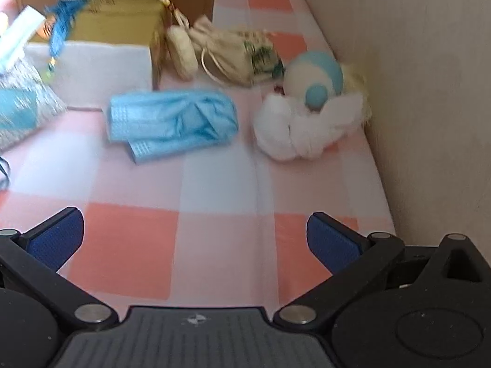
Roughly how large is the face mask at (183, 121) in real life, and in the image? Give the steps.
True size ~ 8.3 cm
Endpoints: (108, 131), (236, 115)
Size in the image = sqrt((236 - 108)**2 + (131 - 115)**2) = 129 px
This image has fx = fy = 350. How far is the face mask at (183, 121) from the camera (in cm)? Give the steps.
Distance from the camera = focal length * true size / size in the image = 350 * 8.3 / 129 = 22.5 cm
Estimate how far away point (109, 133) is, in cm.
21.6
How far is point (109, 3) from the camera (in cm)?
26.2
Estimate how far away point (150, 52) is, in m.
0.23
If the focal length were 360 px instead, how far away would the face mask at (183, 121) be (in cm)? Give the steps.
Distance from the camera = focal length * true size / size in the image = 360 * 8.3 / 129 = 23.2 cm
